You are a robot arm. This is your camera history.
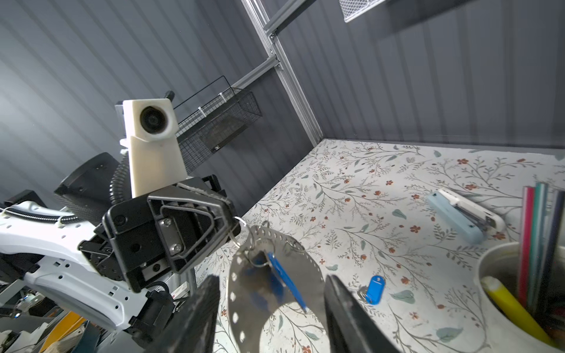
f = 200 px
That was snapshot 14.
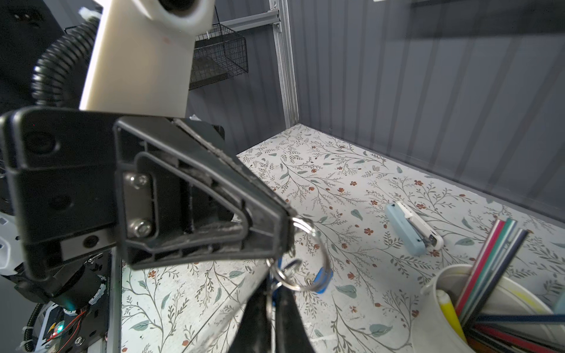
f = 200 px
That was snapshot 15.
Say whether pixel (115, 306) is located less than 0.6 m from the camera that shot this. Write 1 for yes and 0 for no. 1
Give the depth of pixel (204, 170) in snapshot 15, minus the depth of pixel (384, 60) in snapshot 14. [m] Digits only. -0.435
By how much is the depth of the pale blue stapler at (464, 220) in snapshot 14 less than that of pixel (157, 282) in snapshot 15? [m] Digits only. 0.082
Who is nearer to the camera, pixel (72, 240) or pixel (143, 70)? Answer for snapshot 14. pixel (72, 240)
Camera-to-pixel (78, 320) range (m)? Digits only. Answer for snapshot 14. 0.713
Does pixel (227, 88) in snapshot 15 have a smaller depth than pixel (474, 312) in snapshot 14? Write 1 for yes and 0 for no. 0
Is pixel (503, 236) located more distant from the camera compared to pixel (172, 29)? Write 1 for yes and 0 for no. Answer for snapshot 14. 0
